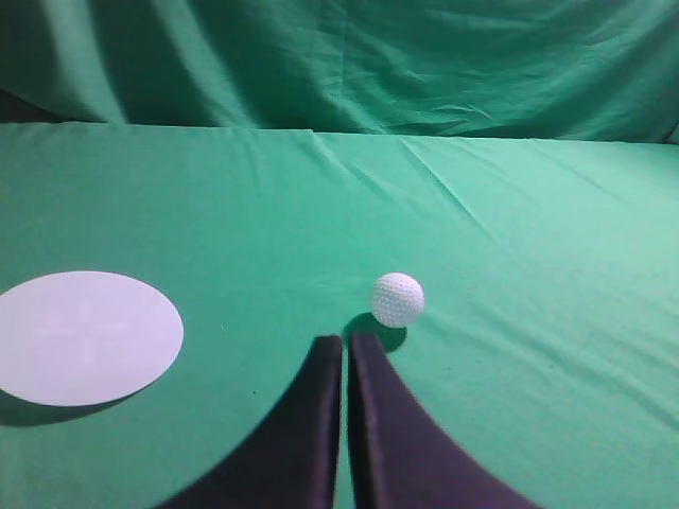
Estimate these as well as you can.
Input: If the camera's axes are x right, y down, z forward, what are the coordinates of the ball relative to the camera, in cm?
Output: (4.0, 4.8, 36.8)
